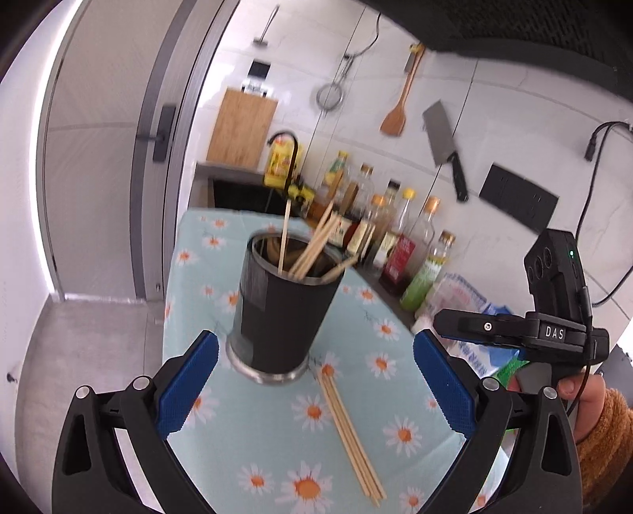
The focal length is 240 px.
<question>Is it the point at [349, 333] or the steel cleaver seen at [442, 137] that's farther from the camera?</question>
<answer>The steel cleaver seen at [442, 137]</answer>
<question>How much distance separates the camera from the point at [121, 193], in inches? Roughly is fine.</question>
<answer>35 inches</answer>
<question>I want to know how far the point at [209, 239] is from the camera. (Unit: inches) Roughly is fine.</question>
<answer>21 inches</answer>
<question>Calculate the distance from the point at [406, 380] to the steel cleaver seen at [442, 137]. (Unit: inches) Roughly is fine.</question>
<answer>22 inches</answer>
<question>the point at [506, 175] or the point at [455, 175] nearer to camera</question>
<answer>The point at [506, 175]</answer>
<question>quick q: the point at [406, 380] under 30 inches from the cam?</question>
<answer>Yes</answer>
